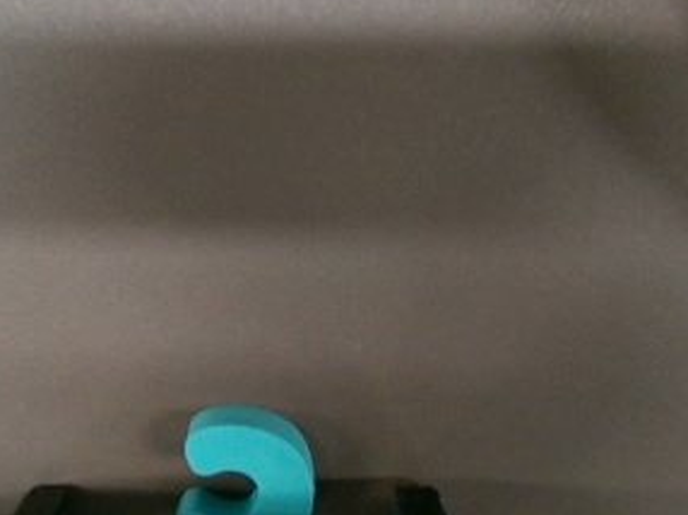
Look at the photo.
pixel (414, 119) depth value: 145 mm.
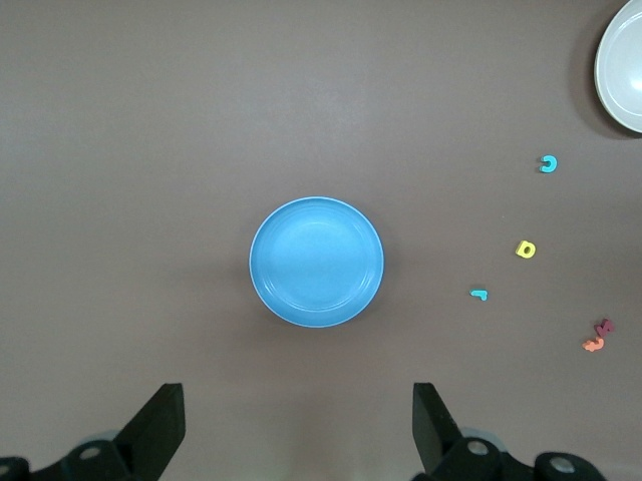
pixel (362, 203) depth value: 583 mm.
